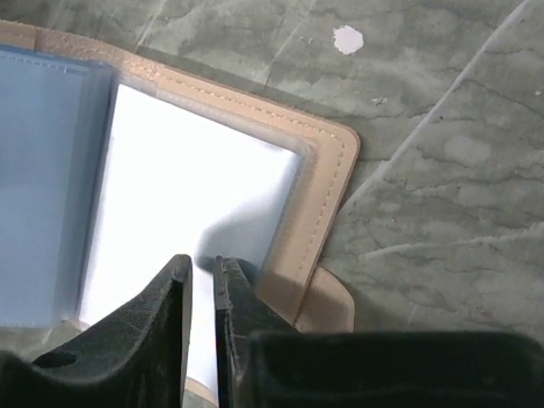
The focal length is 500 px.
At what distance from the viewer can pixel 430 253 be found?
0.139 meters

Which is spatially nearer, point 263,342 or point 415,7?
point 263,342

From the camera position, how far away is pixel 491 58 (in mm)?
121

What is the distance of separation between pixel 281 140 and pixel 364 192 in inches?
1.05

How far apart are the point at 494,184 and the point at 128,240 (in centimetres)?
10.8

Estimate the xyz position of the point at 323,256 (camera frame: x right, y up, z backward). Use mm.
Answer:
(14, -15, -148)

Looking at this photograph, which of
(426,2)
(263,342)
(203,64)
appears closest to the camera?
(263,342)

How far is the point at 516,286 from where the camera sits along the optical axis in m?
0.135

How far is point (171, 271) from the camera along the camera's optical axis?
127mm

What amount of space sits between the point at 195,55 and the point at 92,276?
8.4 centimetres

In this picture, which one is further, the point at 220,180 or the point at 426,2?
the point at 220,180

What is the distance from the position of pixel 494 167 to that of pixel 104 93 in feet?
0.353

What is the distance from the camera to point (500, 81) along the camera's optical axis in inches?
4.78

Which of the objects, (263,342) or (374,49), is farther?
(374,49)

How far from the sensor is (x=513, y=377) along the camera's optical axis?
34 mm

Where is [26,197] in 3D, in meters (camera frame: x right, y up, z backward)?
(-0.075, 0.002, -0.146)

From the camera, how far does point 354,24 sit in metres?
0.127

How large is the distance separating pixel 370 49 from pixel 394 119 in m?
0.019

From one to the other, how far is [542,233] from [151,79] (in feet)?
0.365

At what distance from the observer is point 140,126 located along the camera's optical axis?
14.9 cm

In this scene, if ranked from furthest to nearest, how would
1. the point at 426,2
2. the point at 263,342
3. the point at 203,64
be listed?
the point at 203,64 > the point at 426,2 > the point at 263,342

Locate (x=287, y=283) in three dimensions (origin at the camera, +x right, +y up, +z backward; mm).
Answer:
(4, -23, -150)

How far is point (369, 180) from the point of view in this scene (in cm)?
13.7
